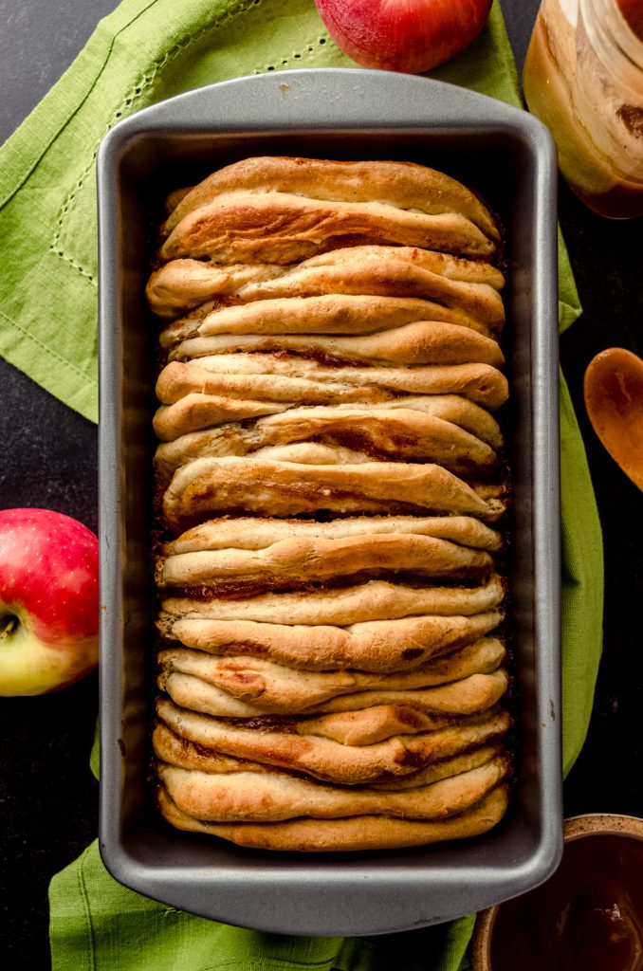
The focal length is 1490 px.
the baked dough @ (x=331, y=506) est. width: 105 millimeters
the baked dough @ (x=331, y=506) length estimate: 208 millimeters
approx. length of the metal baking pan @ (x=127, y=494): 267 millimeters
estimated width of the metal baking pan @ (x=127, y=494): 139 millimeters
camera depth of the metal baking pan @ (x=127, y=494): 458 millimeters
